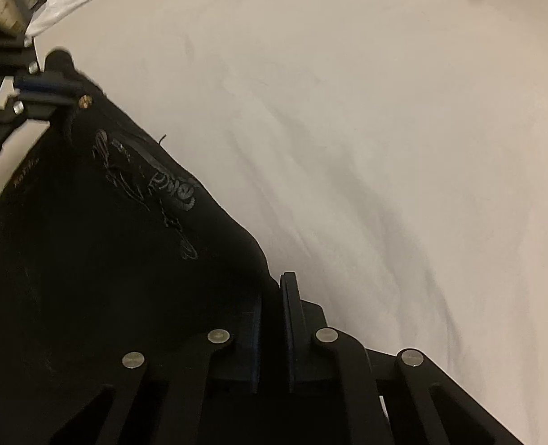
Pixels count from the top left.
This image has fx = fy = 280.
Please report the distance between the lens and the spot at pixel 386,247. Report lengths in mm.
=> About 180 millimetres.
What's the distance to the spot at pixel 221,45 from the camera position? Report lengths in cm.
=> It's 28.8 centimetres away.
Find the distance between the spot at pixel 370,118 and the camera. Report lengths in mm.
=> Close to 217 millimetres.
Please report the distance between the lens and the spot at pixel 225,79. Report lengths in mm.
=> 264 millimetres.
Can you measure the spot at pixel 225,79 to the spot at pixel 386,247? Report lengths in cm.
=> approx 22.9 centimetres
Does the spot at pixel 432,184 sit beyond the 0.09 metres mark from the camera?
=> yep
